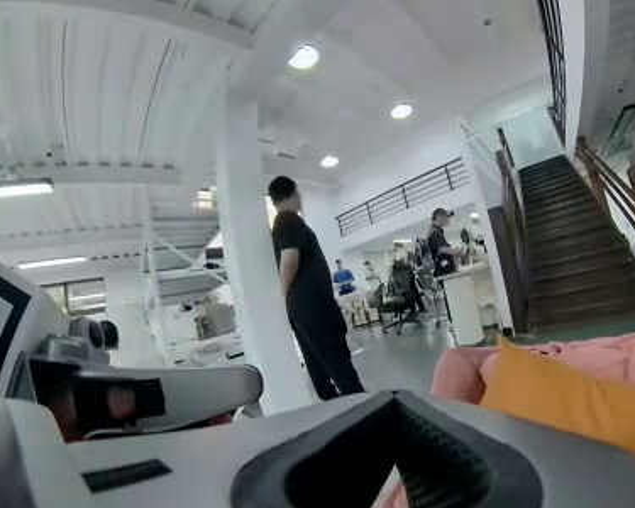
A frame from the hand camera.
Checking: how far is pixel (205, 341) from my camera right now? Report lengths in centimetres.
approx. 152.2 cm

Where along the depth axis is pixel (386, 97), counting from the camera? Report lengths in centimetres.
approx. 536.6 cm

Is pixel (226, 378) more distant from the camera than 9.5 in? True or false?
false

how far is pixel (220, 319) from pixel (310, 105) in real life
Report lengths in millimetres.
approx. 5274 mm

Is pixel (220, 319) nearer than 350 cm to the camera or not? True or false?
true

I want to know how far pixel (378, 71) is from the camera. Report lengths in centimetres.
approx. 464.9 cm

